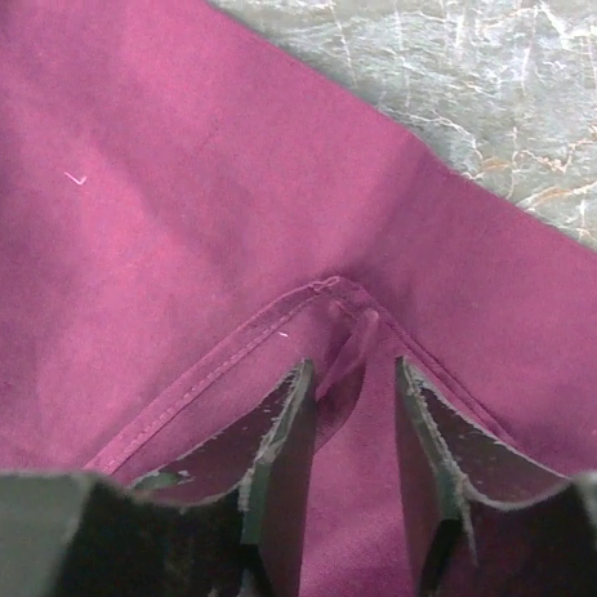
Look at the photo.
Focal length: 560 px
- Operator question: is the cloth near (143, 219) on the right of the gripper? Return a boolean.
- False
